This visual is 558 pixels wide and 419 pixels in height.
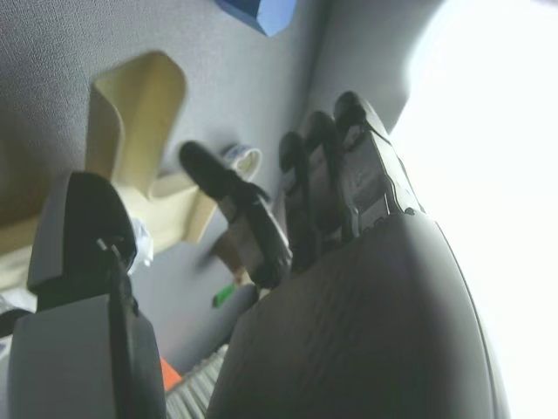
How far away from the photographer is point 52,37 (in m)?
0.111

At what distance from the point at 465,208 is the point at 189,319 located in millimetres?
385

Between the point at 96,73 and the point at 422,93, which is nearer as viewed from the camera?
the point at 96,73

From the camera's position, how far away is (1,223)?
0.441 ft

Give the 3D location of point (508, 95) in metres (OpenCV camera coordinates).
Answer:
(0.166, -0.100, 0.224)

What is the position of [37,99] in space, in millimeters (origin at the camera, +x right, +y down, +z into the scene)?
(-111, -53, 119)

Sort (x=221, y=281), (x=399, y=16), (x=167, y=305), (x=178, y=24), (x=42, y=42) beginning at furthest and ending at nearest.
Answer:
(x=221, y=281), (x=167, y=305), (x=399, y=16), (x=178, y=24), (x=42, y=42)

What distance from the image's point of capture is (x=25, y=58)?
10.8 cm

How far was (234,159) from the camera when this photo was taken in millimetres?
240

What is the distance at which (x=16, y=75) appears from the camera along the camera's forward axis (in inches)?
4.28

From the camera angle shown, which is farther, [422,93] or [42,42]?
[422,93]

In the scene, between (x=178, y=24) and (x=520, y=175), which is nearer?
(x=178, y=24)

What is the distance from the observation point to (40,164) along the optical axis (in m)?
0.135

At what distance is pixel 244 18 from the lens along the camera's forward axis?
154 mm

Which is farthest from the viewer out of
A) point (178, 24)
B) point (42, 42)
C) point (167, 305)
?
point (167, 305)

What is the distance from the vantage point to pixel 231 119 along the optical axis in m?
0.232

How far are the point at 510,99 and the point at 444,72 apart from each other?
57mm

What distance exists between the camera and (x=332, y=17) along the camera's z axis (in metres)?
0.253

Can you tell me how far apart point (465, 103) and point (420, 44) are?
0.209ft

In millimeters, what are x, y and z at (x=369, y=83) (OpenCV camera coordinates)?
(63, -125, 256)

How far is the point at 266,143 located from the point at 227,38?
0.119 meters

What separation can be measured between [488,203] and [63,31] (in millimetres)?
357

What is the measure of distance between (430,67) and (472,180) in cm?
12.5
